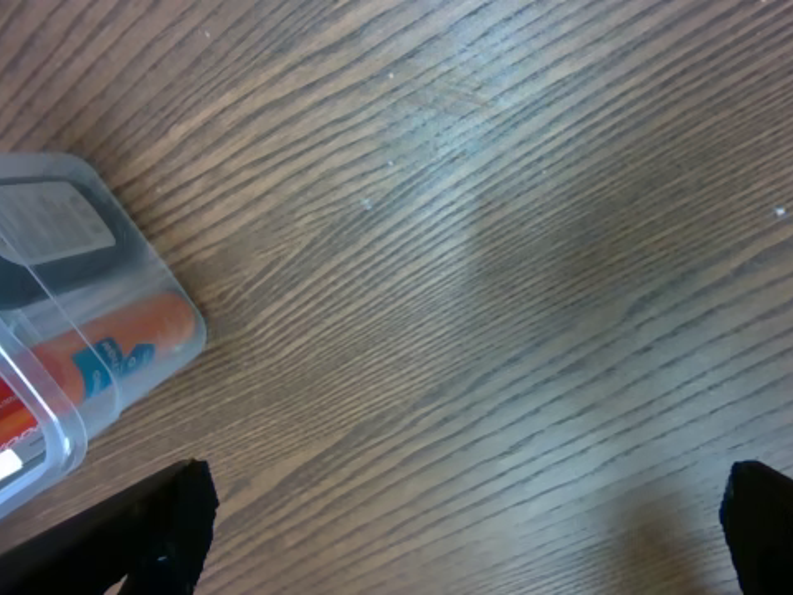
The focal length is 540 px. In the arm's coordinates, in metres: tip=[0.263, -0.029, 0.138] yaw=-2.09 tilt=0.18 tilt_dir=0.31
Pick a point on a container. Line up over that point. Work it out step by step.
Container: pixel (71, 324)
Where the gripper would land: (507, 272)
Gap right in the picture: about -0.153 m
Gap up in the picture: about -0.008 m
Picture right, in the arm's axes = (cos(yaw), sin(yaw)) = (cos(-2.09), sin(-2.09)) = (-0.496, -0.868)
Picture up, in the arm's axes = (-sin(yaw), cos(yaw)) = (0.868, -0.496)
Move = gap right * picture right + gap up * picture up = -0.153 * (-0.496, -0.868) + (-0.008) * (0.868, -0.496) = (0.069, 0.137) m
New position = tip + move = (0.263, -0.029) + (0.069, 0.137) = (0.332, 0.108) m
Length of the move = sqrt(0.069^2 + 0.137^2) = 0.153 m
Lined up before the move (within 0.02 m)? 0.153 >= 0.02, so no
